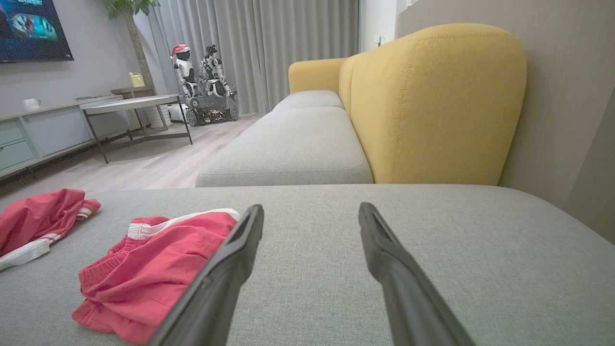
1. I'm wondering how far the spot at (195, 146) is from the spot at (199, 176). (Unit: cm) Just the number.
176.1
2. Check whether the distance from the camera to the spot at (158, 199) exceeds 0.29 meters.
Yep
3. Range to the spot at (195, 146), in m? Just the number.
2.287
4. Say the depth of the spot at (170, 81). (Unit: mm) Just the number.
3644
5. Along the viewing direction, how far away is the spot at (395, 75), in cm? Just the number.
56.7
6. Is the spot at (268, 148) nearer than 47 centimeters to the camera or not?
Nope
